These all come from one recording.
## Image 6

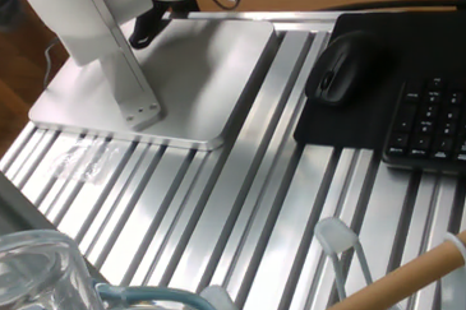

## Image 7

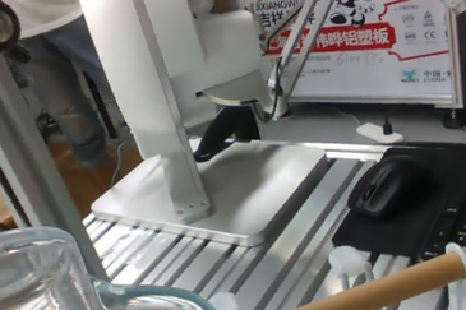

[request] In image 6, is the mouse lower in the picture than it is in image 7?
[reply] No
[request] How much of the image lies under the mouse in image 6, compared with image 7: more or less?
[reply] More
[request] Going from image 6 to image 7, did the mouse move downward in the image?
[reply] Yes
